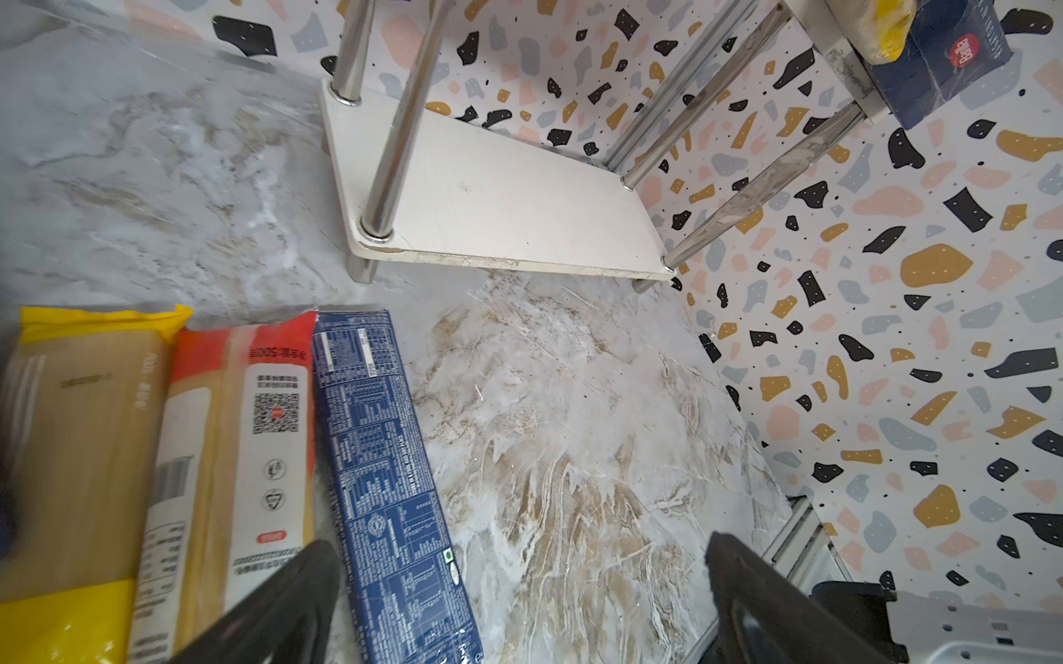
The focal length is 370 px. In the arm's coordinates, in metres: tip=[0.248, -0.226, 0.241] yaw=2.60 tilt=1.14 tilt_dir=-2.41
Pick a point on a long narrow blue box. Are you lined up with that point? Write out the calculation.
Long narrow blue box: pixel (415, 623)
Where the gripper would land if lowered straight down: (342, 599)
Gap right in the image ≈ 0.042 m
Gap up in the image ≈ -0.014 m
Image right, in the arm's axes = (cos(yaw), sin(yaw)) = (cos(2.60), sin(2.60)) = (-0.857, 0.516)
Image up, in the arm's axes = (-sin(yaw), cos(yaw)) = (-0.516, -0.857)
Move = gap right · image right + gap up · image up = 0.042 · (-0.857, 0.516) + (-0.014) · (-0.516, -0.857) = (-0.029, 0.034) m
Goal = tip + move = (0.248, -0.226) + (-0.029, 0.034) = (0.219, -0.192) m
Length of the move = √((-0.029)² + 0.034²) = 0.045 m
Lined up (within 0.02 m)? 0.045 ≥ 0.02, so no
